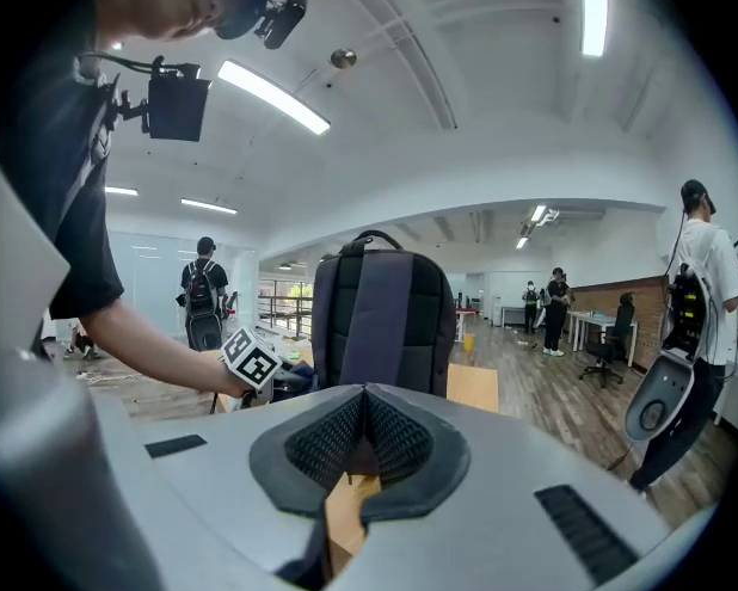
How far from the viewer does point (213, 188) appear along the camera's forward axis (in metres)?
3.18

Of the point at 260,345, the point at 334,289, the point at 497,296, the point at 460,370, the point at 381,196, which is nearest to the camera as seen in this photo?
the point at 260,345

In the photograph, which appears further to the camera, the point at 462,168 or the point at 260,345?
the point at 462,168

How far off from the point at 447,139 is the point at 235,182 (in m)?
4.36

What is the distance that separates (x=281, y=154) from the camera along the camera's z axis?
8.622 ft

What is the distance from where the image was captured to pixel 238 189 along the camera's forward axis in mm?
3439

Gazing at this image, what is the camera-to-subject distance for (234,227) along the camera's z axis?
4.19 metres

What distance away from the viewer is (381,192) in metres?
2.57

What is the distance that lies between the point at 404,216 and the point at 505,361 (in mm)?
2907

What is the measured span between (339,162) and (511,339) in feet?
18.11

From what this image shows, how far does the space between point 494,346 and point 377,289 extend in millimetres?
4287

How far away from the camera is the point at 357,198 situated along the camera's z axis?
2.83 metres

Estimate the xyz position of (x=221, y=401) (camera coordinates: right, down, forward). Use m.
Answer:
(-0.420, 0.306, 0.385)

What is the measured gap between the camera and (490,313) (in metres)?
5.25

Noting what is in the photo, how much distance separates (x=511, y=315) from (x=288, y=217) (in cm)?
707.3

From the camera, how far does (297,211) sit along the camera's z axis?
374.8 cm

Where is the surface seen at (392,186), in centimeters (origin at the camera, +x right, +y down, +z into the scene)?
(35.3, -163.0, 246.6)

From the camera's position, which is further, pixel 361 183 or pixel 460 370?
pixel 361 183

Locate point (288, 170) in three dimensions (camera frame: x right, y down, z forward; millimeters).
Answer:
(-1630, -2557, 3059)

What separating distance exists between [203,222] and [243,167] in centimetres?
201.9

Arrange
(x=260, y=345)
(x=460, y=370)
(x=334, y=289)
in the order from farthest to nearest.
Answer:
(x=460, y=370), (x=334, y=289), (x=260, y=345)

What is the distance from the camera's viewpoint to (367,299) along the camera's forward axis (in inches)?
11.11

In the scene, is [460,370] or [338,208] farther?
[338,208]
